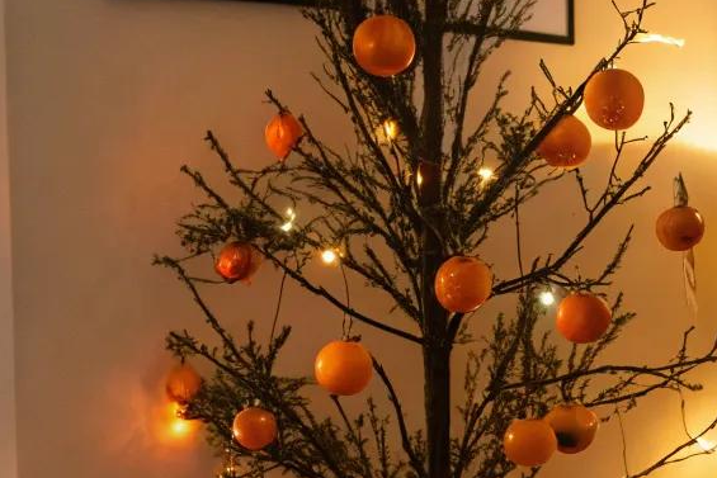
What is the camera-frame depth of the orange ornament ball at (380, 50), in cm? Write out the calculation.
Edge pixels: (385, 13), (384, 78)
Actual size parallel to the image plane ≈ 8.2 cm
Apparent size = sqrt((385 - 384)^2 + (78 - 13)^2) = 65 px
Focal length ≈ 1860 px
Depth = focal length * actual size / apparent size = 1860 * 8.2 / 65 = 234.6 cm
